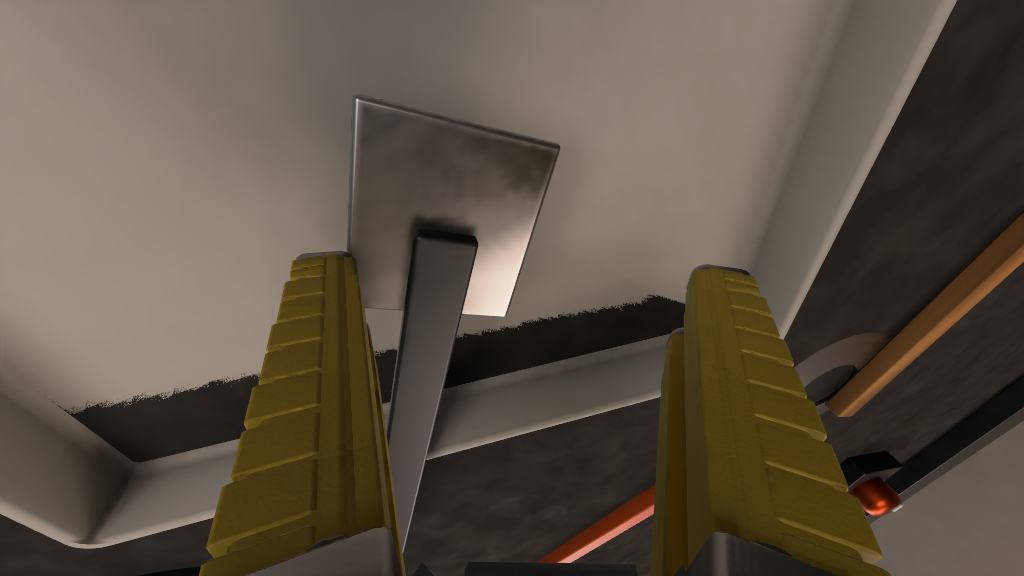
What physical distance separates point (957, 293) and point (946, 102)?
211mm

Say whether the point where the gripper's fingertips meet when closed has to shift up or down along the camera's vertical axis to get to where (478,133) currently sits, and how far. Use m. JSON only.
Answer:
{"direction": "up", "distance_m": 0.058}

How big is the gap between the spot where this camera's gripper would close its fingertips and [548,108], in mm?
92

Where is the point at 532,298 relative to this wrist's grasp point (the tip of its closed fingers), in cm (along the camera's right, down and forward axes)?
(0.8, 0.0, 8.2)

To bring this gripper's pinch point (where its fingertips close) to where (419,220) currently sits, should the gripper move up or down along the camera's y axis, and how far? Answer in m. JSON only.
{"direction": "up", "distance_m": 0.031}

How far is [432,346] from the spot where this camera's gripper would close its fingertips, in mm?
47

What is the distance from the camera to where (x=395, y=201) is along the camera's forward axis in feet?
0.419

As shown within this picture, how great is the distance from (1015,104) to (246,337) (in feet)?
1.597

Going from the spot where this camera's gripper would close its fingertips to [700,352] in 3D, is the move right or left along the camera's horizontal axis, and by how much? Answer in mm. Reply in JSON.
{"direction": "right", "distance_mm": 44}

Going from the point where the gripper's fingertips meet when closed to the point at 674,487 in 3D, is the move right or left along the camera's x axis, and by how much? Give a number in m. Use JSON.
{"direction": "right", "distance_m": 0.037}

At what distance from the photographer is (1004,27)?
0.652 feet

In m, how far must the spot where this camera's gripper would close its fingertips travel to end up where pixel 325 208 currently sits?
0.102

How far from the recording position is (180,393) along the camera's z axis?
0.206m

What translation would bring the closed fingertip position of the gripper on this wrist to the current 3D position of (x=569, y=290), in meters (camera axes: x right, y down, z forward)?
(0.032, -0.005, 0.085)

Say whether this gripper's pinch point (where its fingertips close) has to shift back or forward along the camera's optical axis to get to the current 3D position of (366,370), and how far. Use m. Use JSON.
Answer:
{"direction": "back", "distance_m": 0.063}

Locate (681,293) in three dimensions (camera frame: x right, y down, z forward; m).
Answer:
(0.120, 0.004, 0.259)

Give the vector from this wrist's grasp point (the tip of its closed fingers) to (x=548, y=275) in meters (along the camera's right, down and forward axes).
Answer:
(0.018, -0.014, 0.075)

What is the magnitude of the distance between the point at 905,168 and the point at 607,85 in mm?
230

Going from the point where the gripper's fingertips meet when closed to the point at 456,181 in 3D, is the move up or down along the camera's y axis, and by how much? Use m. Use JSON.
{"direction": "up", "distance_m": 0.044}

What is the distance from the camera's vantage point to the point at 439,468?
1.023 ft
